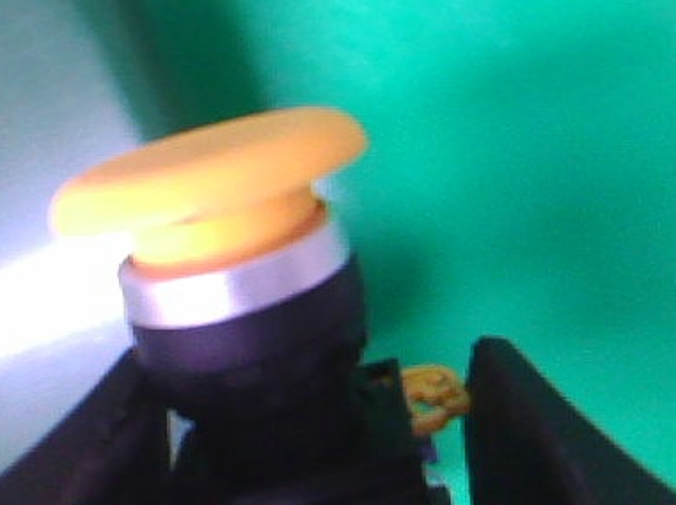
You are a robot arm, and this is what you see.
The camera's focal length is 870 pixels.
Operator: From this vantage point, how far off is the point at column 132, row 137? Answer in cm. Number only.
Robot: 17.5
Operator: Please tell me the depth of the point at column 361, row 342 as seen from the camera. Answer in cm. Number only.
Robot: 10.0
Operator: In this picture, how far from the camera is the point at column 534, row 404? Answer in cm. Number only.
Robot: 9.4
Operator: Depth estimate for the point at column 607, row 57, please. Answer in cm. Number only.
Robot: 23.9
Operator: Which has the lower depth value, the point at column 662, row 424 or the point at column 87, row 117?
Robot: point at column 87, row 117
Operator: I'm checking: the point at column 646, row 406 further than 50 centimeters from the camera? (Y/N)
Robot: N
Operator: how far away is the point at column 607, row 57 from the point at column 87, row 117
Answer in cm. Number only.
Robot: 14.3
